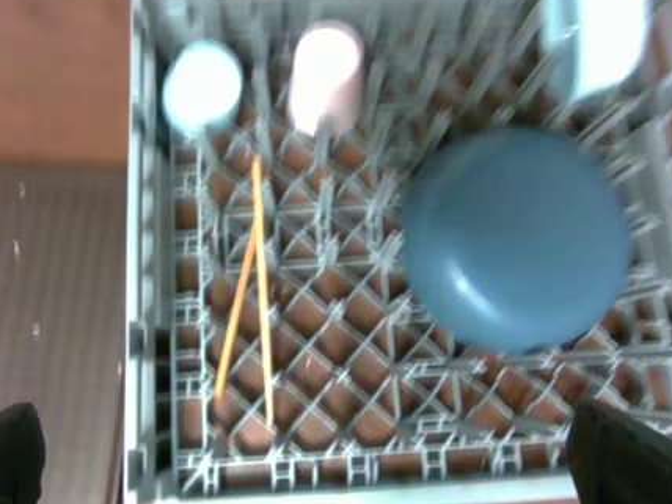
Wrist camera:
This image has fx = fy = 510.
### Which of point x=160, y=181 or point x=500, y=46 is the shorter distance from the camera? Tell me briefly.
Point x=160, y=181, it seems.

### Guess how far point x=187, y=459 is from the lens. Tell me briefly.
About 0.442 m.

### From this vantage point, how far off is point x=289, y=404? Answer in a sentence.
That's 0.462 m.

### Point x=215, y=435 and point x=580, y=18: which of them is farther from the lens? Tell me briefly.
Probably point x=215, y=435.

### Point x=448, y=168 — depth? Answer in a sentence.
That's 0.423 m.

